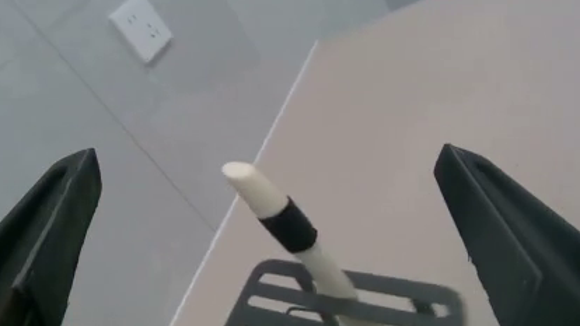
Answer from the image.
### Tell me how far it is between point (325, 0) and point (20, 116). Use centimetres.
About 83.5 centimetres apart.

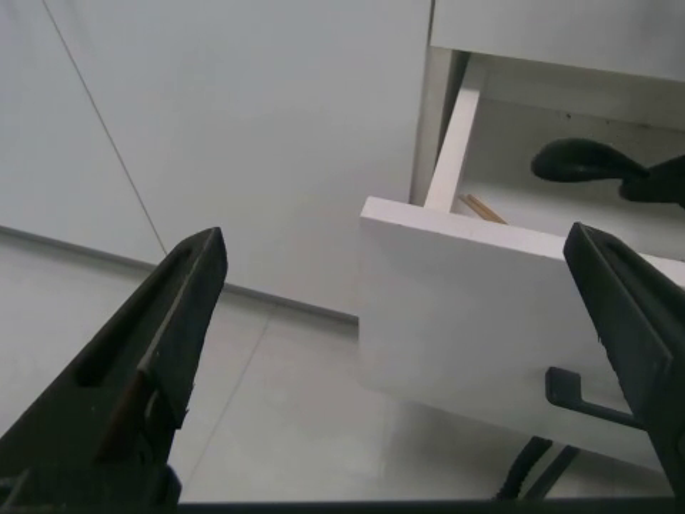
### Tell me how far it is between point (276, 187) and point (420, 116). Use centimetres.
About 20.4 centimetres apart.

